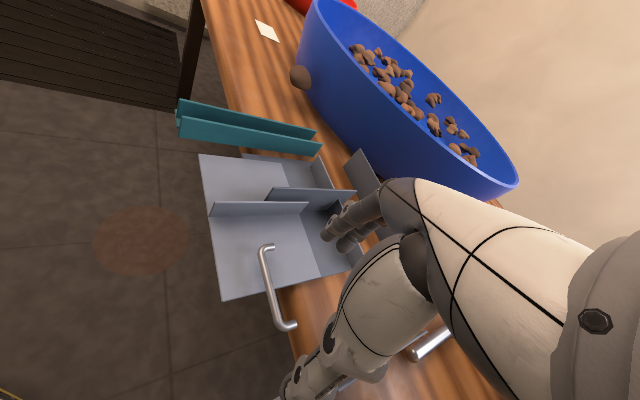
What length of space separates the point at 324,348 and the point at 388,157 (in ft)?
1.41

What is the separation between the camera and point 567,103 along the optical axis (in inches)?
56.50

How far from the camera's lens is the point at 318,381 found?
0.359 feet

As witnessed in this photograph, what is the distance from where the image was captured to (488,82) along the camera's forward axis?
1.75 metres

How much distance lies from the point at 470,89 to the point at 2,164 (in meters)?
2.54

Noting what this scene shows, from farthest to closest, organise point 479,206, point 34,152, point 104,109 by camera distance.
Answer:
point 104,109 → point 34,152 → point 479,206

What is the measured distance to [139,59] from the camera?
1348mm

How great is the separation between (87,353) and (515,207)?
7.253 ft

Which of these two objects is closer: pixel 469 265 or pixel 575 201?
pixel 469 265

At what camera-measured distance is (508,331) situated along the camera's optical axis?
1.91 inches

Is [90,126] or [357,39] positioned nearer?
[357,39]

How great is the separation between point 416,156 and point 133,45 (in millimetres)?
1761

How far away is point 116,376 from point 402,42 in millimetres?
2916

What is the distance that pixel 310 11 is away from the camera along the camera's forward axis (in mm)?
539

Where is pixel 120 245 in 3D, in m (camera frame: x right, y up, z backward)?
(-0.680, -0.155, -0.818)

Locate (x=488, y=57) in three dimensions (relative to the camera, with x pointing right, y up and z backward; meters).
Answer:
(1.230, 1.040, -1.752)

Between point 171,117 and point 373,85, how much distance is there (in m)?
1.21

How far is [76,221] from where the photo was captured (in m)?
0.79

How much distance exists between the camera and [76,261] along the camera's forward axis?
0.74 metres

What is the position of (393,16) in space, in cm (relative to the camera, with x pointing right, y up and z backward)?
(65.8, 164.3, -215.0)

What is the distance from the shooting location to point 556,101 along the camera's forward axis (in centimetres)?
147.2

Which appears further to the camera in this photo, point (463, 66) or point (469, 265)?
point (463, 66)

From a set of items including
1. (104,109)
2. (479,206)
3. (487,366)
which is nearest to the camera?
(487,366)
